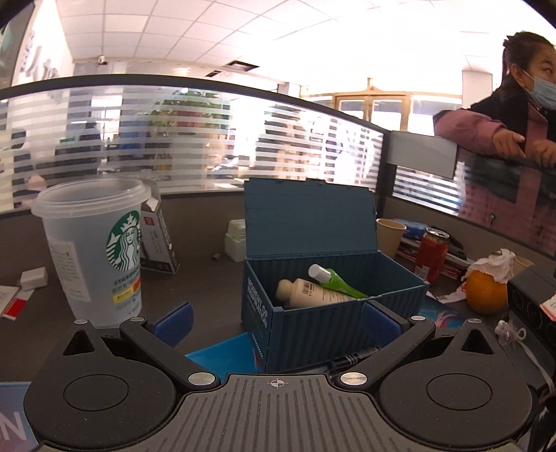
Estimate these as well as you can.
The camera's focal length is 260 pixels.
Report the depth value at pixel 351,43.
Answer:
Depth: 279.0 cm.
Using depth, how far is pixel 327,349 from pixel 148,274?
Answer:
roughly 33.0 cm
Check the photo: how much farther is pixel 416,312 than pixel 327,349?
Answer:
Just about 4.0 cm.
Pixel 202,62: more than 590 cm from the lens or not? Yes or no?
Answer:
No.
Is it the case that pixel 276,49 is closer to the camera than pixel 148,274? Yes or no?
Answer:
No.
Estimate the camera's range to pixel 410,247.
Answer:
Estimated at 61.7 cm.
